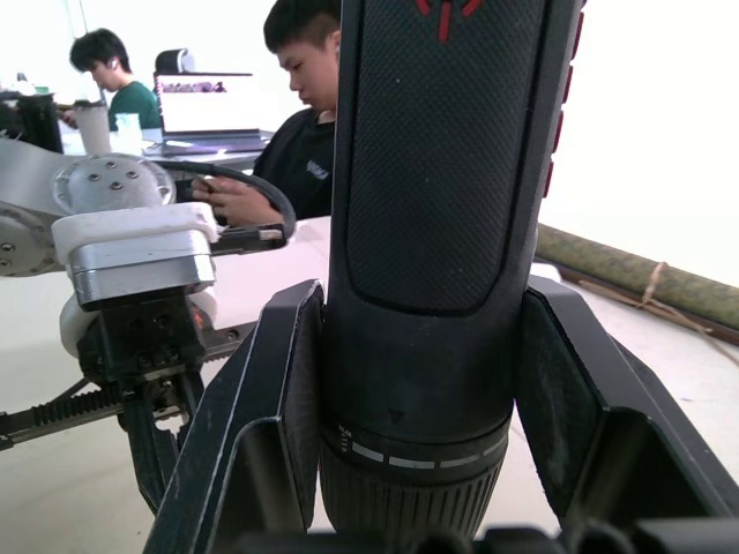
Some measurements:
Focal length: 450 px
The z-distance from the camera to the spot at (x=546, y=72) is 6 cm.
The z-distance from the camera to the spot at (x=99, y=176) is 19 cm.
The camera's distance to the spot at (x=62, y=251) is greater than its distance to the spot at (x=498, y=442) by 7 cm.
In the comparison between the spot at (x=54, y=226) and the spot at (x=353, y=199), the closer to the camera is the spot at (x=353, y=199).
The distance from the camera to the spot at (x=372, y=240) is 7 cm.
